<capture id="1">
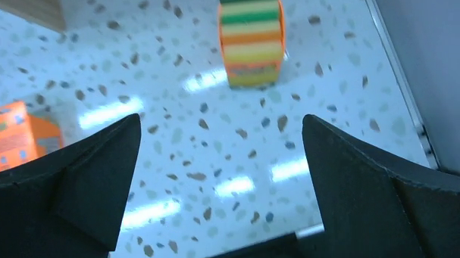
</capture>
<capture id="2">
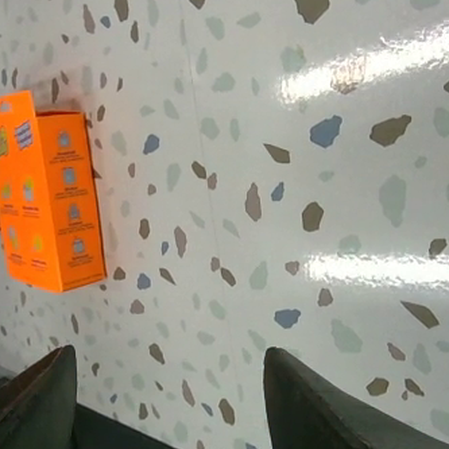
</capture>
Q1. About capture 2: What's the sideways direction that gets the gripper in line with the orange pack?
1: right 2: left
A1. 2: left

